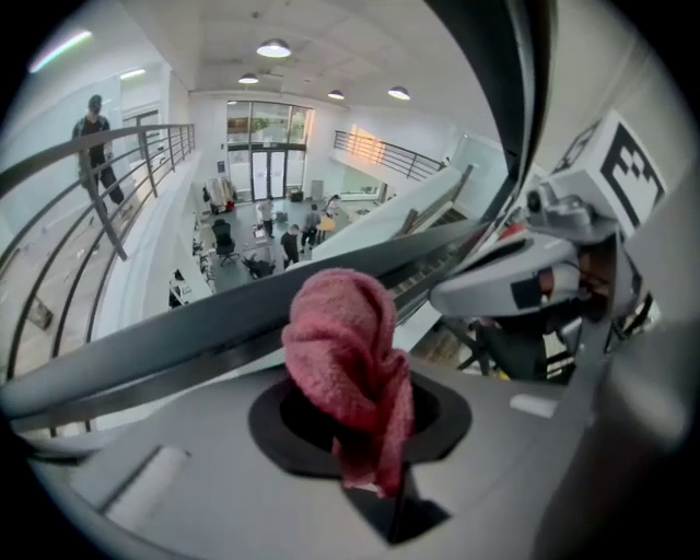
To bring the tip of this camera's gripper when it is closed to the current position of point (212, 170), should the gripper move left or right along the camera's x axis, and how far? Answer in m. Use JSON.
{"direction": "left", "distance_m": 5.208}

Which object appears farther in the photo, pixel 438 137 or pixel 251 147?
pixel 251 147

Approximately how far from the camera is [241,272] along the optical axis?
12.980 ft

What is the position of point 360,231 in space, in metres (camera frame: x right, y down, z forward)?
(0.124, -0.663, 2.561)

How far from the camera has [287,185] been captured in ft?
23.700

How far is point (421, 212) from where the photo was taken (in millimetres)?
3409

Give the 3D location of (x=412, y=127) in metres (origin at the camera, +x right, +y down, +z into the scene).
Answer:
(1.943, -4.704, 4.096)

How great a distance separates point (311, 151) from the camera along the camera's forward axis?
6470mm

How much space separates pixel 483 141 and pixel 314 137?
662.2cm

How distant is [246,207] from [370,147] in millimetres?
5772

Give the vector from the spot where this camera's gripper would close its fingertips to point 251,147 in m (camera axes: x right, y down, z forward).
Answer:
(-4.061, -5.089, 4.879)

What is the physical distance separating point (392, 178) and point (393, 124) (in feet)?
6.670

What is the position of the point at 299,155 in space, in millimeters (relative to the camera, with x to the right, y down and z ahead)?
(-2501, -5493, 6556)

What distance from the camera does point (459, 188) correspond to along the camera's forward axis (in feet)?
12.495

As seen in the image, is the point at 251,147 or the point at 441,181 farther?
the point at 251,147

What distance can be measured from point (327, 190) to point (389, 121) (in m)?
4.892

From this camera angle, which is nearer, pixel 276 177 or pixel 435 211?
pixel 435 211

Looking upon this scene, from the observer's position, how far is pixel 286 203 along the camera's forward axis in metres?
7.306

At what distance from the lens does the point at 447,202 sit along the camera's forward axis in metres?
3.988

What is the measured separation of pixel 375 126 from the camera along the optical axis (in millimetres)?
4974

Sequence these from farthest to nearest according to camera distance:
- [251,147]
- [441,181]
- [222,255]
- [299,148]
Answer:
[299,148] → [251,147] → [222,255] → [441,181]

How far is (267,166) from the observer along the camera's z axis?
6007mm

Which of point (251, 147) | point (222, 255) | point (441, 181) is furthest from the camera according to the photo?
point (251, 147)

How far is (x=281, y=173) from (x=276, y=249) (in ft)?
14.265

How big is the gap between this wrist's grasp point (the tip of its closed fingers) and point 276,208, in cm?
809.5

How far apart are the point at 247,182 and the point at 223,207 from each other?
1518mm
